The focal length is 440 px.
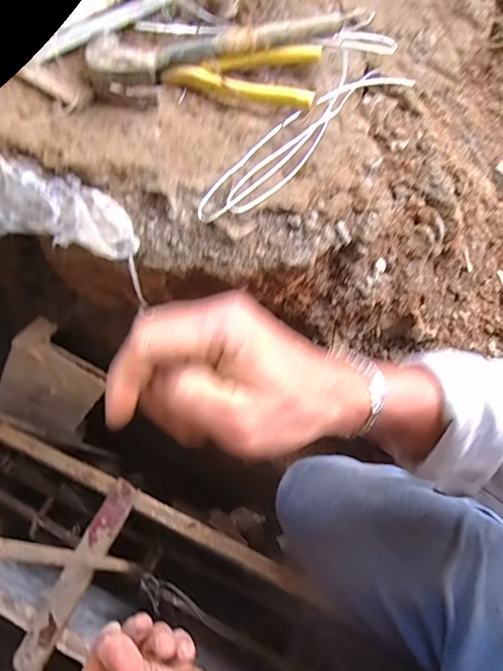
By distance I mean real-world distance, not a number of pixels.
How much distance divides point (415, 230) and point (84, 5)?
1.550 feet

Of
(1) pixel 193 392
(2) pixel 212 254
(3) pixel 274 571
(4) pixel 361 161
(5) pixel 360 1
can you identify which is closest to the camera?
(1) pixel 193 392

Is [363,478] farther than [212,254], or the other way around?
[363,478]

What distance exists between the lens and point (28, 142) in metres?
0.374

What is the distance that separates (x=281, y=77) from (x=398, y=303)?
273mm

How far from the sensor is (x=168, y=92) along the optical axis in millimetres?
441

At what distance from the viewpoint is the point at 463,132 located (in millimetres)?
573

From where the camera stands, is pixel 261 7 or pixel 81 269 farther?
pixel 261 7

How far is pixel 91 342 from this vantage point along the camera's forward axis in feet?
2.076

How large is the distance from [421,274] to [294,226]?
0.161 metres

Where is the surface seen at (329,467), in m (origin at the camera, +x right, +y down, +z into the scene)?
(0.073, 0.122, 0.405)

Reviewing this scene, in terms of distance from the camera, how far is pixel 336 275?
15.44 inches

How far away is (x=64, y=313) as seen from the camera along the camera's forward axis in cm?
60.9

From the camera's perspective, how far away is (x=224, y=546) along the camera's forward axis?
51.9 cm

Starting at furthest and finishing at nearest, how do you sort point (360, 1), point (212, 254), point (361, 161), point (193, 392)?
point (360, 1), point (361, 161), point (212, 254), point (193, 392)

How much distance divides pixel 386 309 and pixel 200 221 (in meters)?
0.207

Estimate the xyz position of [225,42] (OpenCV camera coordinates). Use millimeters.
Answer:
(-26, -295, 438)

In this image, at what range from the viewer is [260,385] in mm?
213

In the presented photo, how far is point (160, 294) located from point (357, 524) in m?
0.264

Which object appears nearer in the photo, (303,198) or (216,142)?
(303,198)

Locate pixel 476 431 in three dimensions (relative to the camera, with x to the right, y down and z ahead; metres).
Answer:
(0.135, 0.058, 0.262)

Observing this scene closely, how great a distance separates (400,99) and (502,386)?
0.435 metres

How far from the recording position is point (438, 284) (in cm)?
45.4
